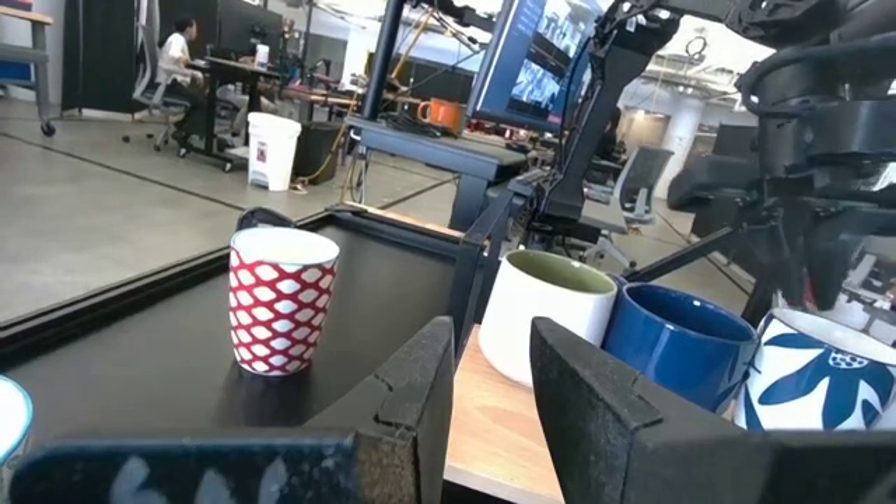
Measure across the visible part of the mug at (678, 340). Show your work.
Physical span ≈ 10.4 cm
Edge pixels: (616, 310), (744, 373)
Span in the image = sqrt((744 - 616)^2 + (373 - 310)^2) = 143 px
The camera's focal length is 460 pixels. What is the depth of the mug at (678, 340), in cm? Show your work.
Depth = focal length * physical span / span in the image = 460 * 10.4 / 143 = 33.5 cm
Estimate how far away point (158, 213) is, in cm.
291.0
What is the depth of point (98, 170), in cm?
347.2
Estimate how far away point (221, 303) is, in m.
0.480
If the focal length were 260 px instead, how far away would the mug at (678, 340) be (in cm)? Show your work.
Depth = focal length * physical span / span in the image = 260 * 10.4 / 143 = 18.9 cm
